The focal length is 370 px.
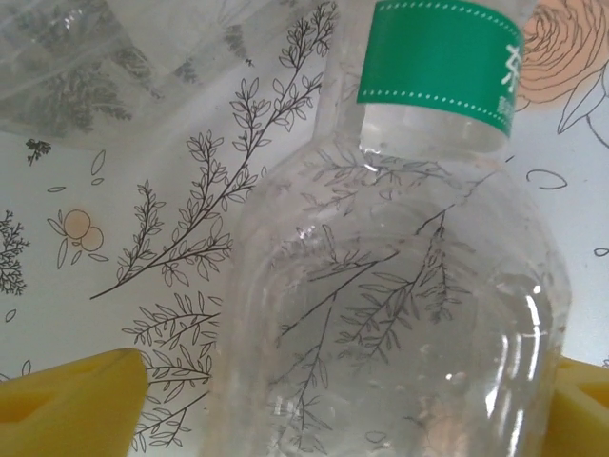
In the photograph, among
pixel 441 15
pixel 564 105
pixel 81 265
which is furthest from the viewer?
pixel 81 265

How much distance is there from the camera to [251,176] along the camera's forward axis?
115mm

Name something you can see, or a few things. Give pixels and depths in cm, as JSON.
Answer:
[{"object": "green-labelled bottle", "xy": [410, 287], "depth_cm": 10.9}]

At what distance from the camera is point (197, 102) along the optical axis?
0.385 ft

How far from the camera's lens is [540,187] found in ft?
0.34

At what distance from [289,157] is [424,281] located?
5.5cm

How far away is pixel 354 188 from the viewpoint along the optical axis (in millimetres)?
111

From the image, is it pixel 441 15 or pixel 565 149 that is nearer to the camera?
pixel 441 15

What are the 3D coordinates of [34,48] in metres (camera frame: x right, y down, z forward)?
(-0.093, -0.062, 0.125)

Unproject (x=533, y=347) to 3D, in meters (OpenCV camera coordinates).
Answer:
(0.064, 0.034, 0.104)

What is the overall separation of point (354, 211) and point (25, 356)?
0.12 m

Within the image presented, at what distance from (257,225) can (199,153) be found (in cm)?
3.0

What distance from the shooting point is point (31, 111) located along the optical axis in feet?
0.41

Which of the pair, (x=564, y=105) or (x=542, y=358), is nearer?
(x=542, y=358)

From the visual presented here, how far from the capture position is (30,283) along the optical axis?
12.7cm

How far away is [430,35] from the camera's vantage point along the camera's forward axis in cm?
6.8

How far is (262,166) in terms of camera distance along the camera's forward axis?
0.12 metres

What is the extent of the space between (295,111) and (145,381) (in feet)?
0.28
